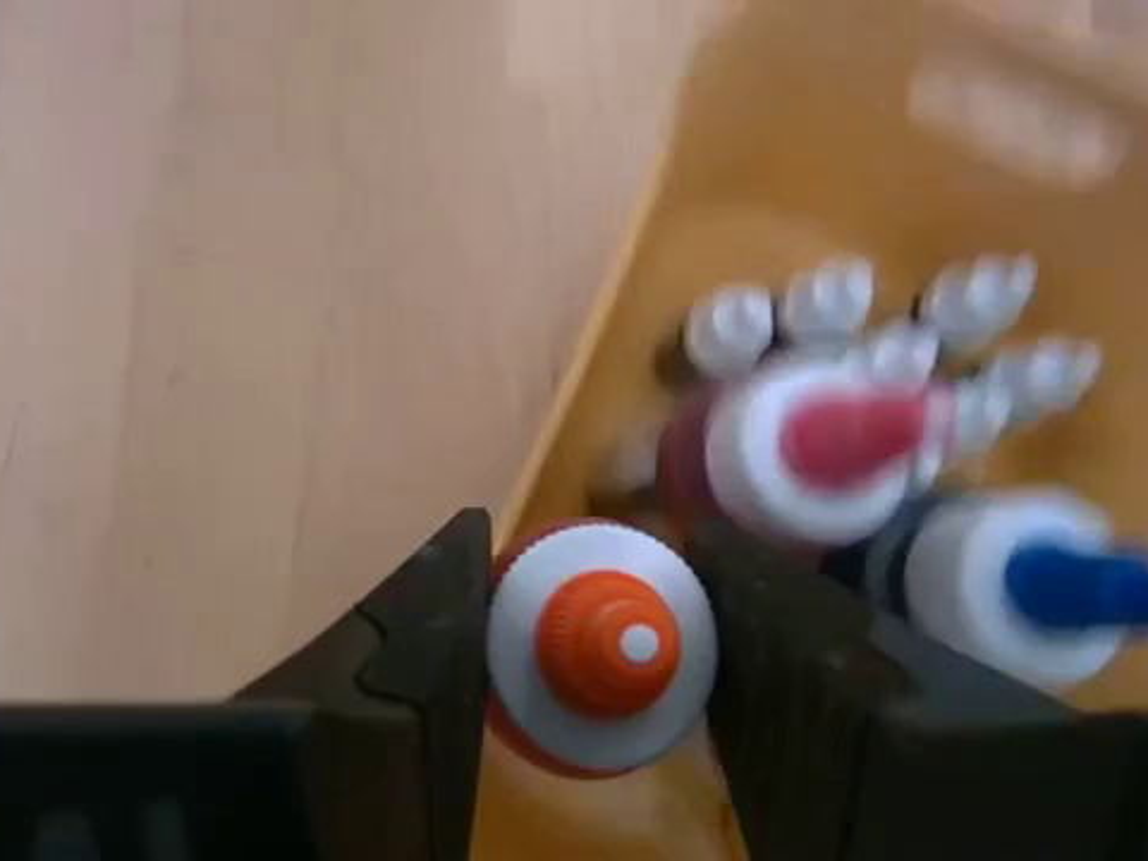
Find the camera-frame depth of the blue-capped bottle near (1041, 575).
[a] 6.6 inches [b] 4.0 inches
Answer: [b]
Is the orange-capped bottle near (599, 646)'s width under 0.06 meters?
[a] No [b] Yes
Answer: [b]
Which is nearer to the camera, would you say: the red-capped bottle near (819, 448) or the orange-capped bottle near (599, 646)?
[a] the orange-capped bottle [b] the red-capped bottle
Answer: [a]
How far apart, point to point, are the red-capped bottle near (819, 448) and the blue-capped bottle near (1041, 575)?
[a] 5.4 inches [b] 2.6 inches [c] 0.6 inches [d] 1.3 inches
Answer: [d]
